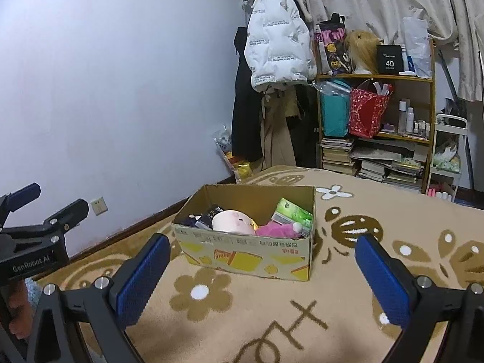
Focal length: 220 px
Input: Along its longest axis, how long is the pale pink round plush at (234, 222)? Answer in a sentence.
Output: It comes to about 0.068m.
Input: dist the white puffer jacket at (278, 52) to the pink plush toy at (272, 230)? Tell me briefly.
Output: About 0.916m apart.
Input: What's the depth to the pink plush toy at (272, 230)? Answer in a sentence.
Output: The pink plush toy at (272, 230) sits about 0.378m away.
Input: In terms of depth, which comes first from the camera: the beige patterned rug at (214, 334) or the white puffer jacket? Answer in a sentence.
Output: The beige patterned rug is in front.
